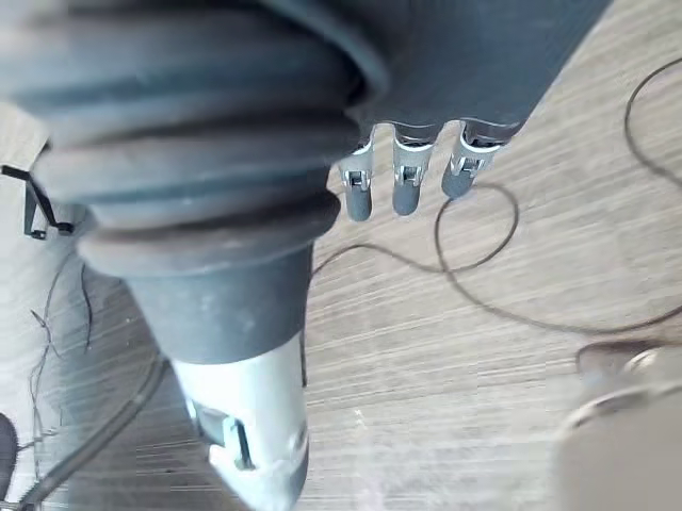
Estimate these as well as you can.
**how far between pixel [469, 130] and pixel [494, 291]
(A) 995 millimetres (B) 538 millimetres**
(B) 538 millimetres

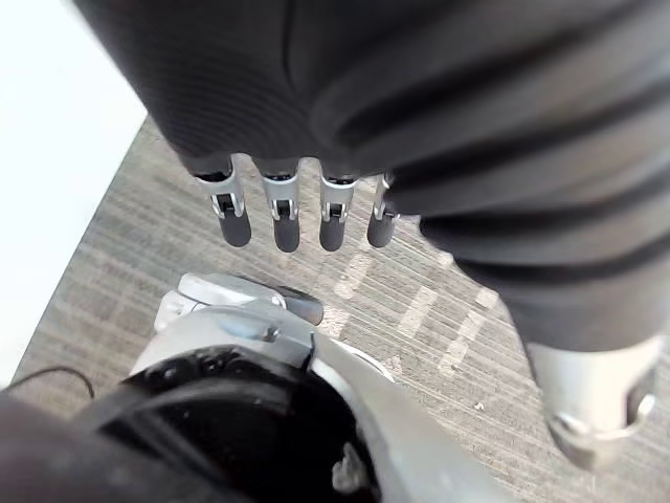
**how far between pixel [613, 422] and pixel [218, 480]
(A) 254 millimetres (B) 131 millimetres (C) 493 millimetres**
(B) 131 millimetres

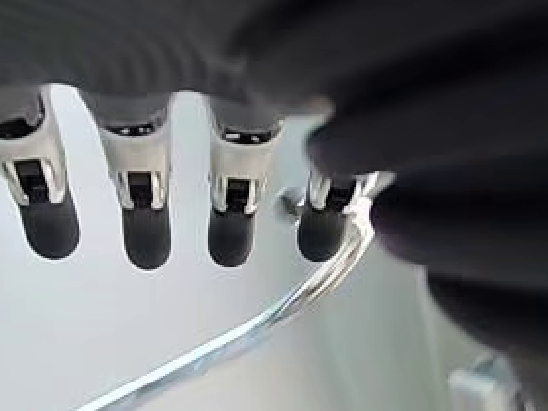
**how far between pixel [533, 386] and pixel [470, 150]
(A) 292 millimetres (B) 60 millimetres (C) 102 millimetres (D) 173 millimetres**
(B) 60 millimetres

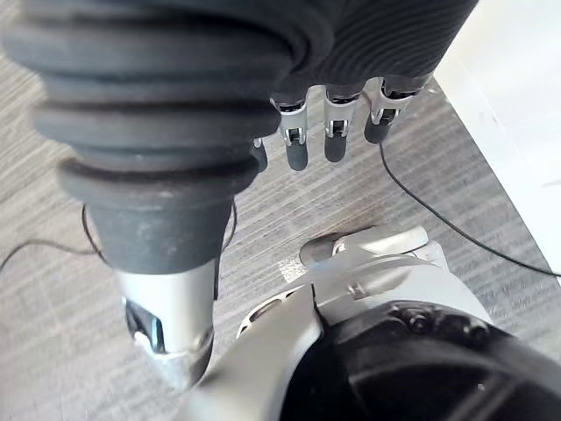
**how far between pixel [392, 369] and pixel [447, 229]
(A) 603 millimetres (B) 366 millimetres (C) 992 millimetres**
(A) 603 millimetres

